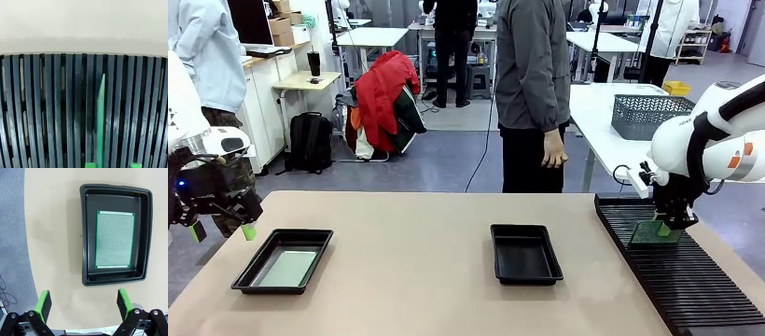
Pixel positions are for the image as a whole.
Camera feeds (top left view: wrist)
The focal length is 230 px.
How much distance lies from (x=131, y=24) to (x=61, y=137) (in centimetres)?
11.2

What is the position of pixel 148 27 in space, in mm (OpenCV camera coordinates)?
(54, -50, 186)

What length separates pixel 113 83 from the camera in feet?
0.566

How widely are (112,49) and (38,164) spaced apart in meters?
0.119

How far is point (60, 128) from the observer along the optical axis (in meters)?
0.179

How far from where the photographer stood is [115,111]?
0.179m

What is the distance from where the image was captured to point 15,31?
0.180m

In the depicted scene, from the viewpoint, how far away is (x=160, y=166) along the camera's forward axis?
192mm

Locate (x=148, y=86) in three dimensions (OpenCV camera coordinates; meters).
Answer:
(0.051, 0.002, 0.173)

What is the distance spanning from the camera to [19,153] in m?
0.185

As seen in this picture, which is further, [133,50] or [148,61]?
[133,50]

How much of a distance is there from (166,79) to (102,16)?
0.074 meters

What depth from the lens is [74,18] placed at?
181 mm

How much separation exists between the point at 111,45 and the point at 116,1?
0.125 feet

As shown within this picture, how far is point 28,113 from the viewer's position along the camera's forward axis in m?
0.175
